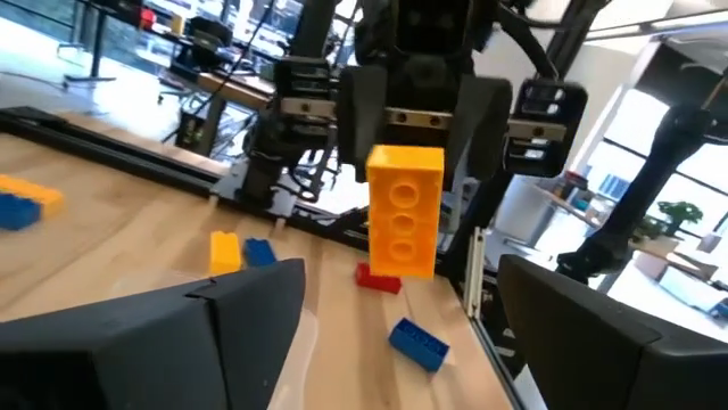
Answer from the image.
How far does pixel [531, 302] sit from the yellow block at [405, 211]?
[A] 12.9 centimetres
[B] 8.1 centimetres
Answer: B
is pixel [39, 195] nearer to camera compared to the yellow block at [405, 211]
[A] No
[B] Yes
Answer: A
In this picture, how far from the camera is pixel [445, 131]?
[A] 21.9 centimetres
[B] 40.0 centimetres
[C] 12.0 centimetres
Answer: A
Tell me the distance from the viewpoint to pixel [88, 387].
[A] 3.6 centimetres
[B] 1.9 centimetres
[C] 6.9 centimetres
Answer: A
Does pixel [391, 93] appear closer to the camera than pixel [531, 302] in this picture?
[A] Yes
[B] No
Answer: B
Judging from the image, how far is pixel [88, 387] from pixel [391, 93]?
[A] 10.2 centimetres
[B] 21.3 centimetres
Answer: B
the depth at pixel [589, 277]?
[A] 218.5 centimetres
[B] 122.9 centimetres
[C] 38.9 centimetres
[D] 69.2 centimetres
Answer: D
